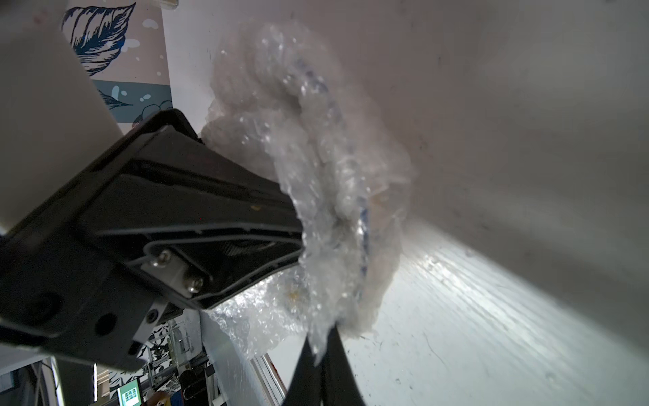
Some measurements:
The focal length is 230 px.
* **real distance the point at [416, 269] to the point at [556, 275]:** 5 cm
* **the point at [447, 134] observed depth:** 10 cm
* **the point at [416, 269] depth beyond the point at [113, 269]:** 4 cm
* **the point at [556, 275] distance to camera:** 8 cm
